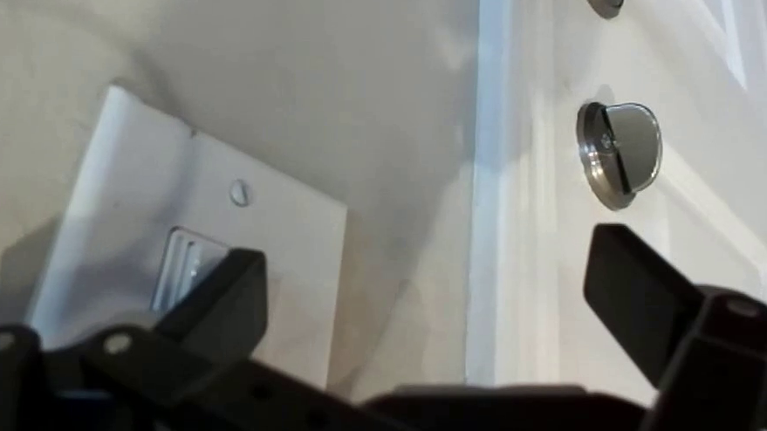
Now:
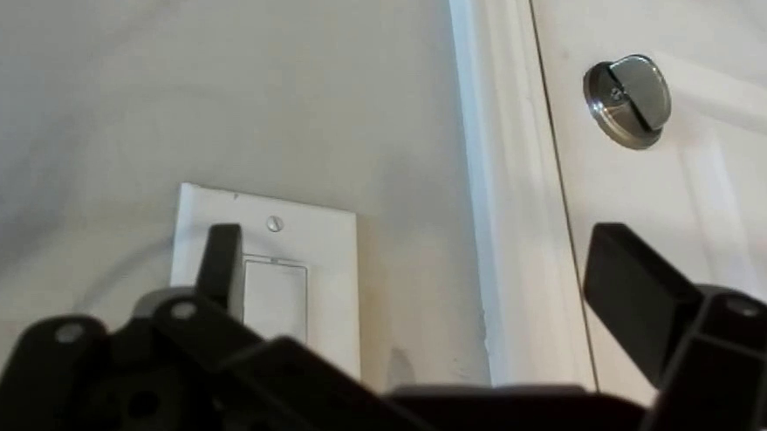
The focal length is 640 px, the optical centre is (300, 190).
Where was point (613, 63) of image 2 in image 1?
[608, 107]
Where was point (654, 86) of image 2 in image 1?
[649, 141]
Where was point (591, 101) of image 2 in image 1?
[583, 142]
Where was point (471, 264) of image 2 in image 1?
[460, 309]
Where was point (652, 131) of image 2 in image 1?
[629, 192]
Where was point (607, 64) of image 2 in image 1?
[602, 107]
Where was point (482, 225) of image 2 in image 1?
[481, 260]
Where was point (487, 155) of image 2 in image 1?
[501, 172]
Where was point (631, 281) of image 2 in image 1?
on the gripper
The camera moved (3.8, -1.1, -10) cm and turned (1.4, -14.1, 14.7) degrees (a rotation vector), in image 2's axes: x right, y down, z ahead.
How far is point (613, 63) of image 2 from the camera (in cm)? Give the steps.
In image 1: (608, 107)
Lens distortion: small
With the camera's turn undone = (608, 107) rotated by (-1.4, 14.1, -14.7) degrees = (792, 1)
Shift in x = 792 - 613 = 179 px
Pixels from centre = 792 - 300 = 492 px
Depth = (focal length × move right - pixels from centre × move ahead) / shift = (640 × 3.8 - 492 × (-10)) / 179 = (2432 - (-4920)) / 179 = 7352 / 179 = 41.1 cm
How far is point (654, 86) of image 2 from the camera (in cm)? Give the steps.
In image 1: (649, 141)
Lens distortion: small
With the camera's turn undone = (649, 141) rotated by (-1.4, 14.1, -14.7) degrees = (858, 23)
Shift in x = 858 - 654 = 204 px
Pixels from centre = 858 - 300 = 558 px
Depth = (focal length × move right - pixels from centre × move ahead) / shift = (640 × 3.8 - 558 × (-10)) / 204 = (2432 - (-5580)) / 204 = 8012 / 204 = 39.3 cm
